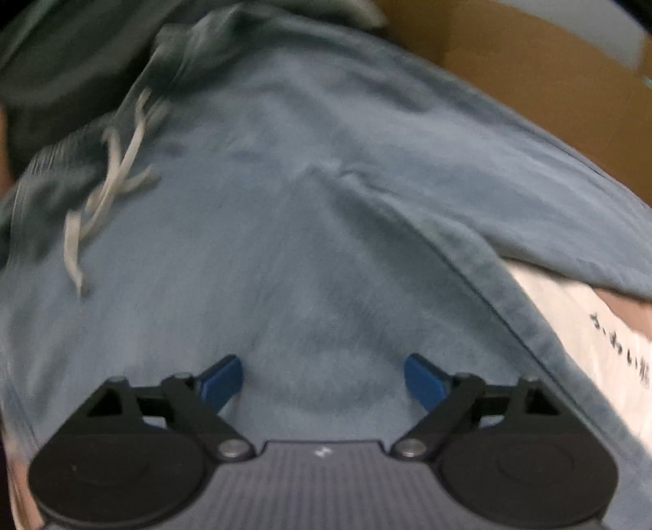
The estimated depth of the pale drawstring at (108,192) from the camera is 215mm.
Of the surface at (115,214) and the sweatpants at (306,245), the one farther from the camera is the surface at (115,214).
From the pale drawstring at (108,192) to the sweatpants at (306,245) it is 199mm.
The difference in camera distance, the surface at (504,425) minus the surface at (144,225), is -149mm.
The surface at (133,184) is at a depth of 235mm.
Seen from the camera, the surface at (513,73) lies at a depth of 370mm.
